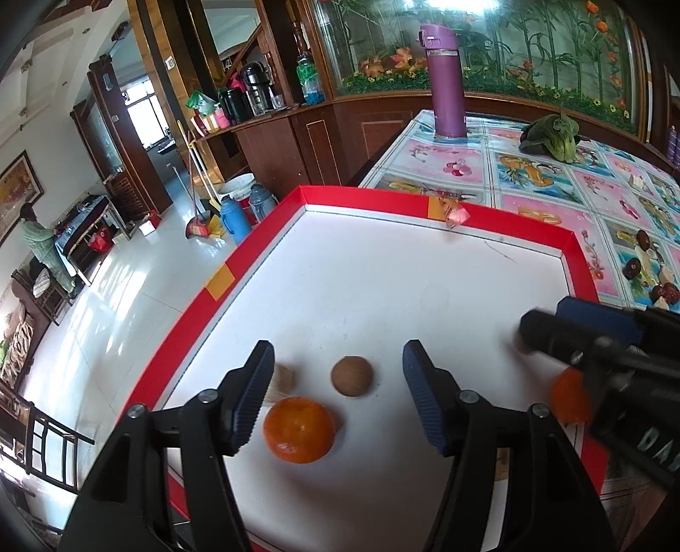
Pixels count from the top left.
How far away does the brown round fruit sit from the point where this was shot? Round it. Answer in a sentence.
It's about 5 inches away.
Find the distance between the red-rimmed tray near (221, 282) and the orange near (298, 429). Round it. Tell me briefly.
About 5 inches apart.
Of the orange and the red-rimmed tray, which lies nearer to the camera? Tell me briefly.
Going with the orange.
